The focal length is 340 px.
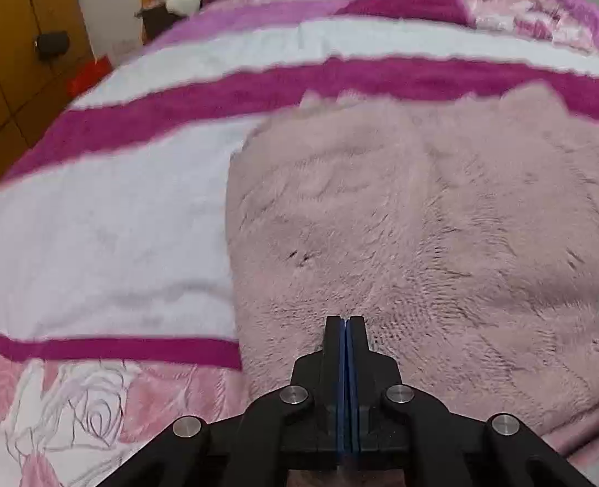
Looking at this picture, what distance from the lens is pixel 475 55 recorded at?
36.4cm

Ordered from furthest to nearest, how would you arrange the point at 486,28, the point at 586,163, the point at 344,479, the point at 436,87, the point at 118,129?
the point at 486,28 → the point at 118,129 → the point at 436,87 → the point at 586,163 → the point at 344,479

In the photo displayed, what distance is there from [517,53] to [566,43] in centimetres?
20.4

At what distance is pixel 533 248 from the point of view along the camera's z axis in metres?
0.13

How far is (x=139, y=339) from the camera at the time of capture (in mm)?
151

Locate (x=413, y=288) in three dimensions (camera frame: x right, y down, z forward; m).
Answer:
(0.045, 0.018, 0.128)

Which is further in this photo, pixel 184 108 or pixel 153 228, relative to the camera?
pixel 184 108

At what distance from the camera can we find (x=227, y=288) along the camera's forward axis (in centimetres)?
16.3

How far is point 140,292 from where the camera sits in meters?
0.17

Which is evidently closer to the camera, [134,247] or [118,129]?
[134,247]

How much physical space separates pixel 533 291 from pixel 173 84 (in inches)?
19.14

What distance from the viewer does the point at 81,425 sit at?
12.0 cm

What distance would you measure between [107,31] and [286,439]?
7.922ft

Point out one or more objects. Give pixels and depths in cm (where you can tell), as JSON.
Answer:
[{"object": "fluffy pale pink garment", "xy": [428, 223]}, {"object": "striped bedspread", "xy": [81, 223], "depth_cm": 22.0}]

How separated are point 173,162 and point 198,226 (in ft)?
0.27

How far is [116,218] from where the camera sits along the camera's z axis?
0.21m

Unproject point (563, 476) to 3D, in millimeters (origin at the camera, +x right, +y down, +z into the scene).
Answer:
(49, 46, 38)

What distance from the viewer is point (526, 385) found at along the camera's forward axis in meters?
0.10
